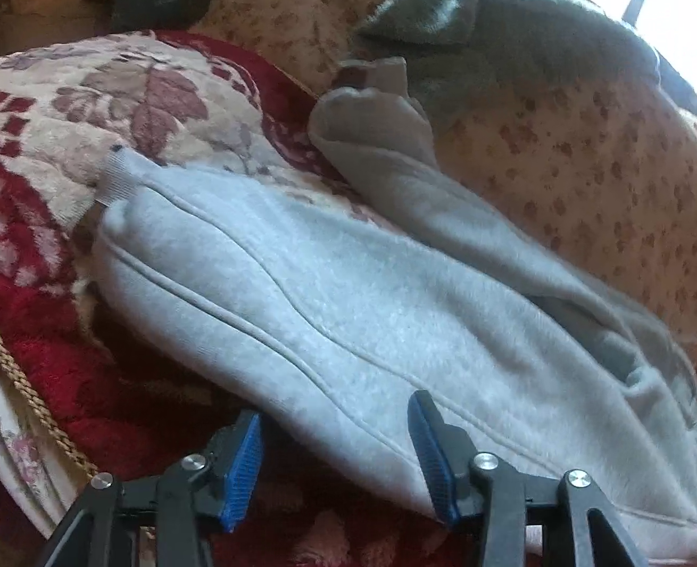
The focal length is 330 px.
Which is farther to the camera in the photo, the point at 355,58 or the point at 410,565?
the point at 355,58

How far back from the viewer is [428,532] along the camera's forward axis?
0.382 feet

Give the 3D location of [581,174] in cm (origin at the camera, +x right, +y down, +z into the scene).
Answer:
(38.7, -19.0, 42.0)

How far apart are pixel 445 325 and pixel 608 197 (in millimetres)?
476

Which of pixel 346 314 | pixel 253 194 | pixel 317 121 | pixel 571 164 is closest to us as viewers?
pixel 346 314

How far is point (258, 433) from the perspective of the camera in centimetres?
9.8

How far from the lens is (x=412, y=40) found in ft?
1.30

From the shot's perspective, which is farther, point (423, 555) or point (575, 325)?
point (575, 325)

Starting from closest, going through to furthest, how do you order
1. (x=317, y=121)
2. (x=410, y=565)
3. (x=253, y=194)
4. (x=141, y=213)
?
(x=410, y=565)
(x=141, y=213)
(x=253, y=194)
(x=317, y=121)

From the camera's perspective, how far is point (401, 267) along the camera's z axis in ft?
0.73

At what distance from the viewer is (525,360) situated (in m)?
0.20

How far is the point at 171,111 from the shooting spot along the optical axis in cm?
26.6

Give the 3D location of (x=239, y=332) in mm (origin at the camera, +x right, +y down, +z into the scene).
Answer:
(-43, 19, 121)

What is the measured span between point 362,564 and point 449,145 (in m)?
0.50

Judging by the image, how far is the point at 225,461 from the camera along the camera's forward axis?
74mm

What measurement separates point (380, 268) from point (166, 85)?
1.002 feet

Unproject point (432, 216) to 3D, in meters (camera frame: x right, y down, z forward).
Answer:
(0.093, -0.074, 0.348)

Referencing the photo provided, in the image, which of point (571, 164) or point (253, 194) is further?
point (571, 164)

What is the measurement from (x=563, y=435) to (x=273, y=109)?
1.627ft

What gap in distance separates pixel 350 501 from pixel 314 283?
114 millimetres

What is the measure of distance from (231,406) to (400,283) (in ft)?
0.43

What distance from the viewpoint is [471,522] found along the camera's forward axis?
58 millimetres

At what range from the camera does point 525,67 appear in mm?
380
